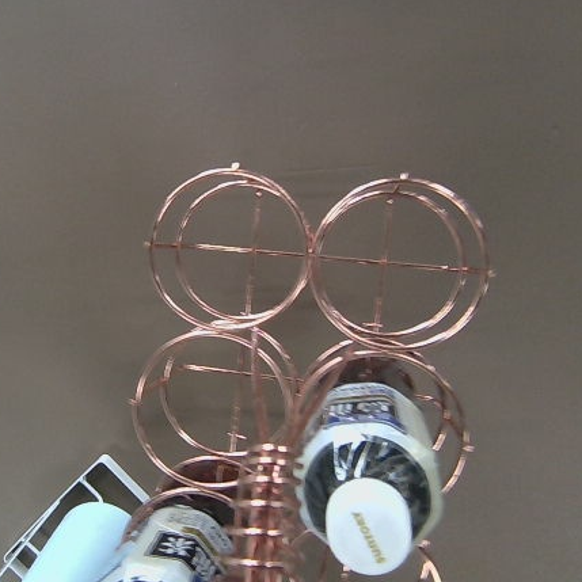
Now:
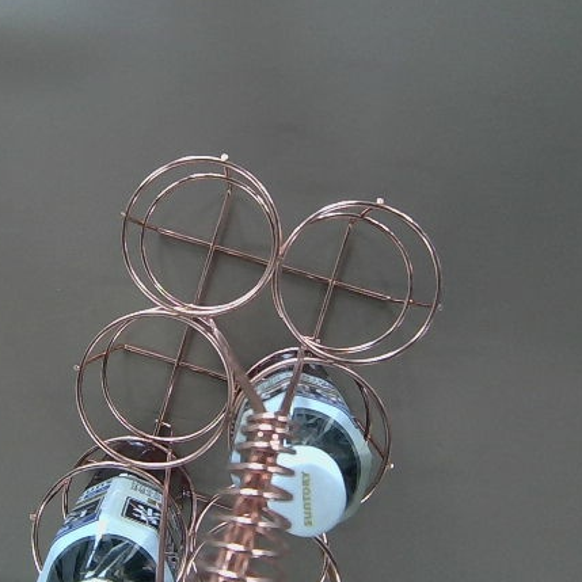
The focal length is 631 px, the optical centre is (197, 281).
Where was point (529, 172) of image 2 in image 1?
out of view
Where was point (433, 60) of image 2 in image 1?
out of view
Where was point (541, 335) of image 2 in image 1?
out of view
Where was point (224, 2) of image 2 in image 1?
out of view
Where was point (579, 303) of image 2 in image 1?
out of view
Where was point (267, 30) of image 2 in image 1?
out of view
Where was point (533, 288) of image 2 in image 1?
out of view
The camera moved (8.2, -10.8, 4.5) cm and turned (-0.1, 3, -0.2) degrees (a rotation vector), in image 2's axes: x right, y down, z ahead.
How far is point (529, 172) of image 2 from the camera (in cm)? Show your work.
In image 1: out of view, so can't triangulate
Estimated depth ≈ 43.8 cm
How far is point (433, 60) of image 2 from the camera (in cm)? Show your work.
In image 1: out of view, so can't triangulate
Estimated depth ≈ 44.4 cm
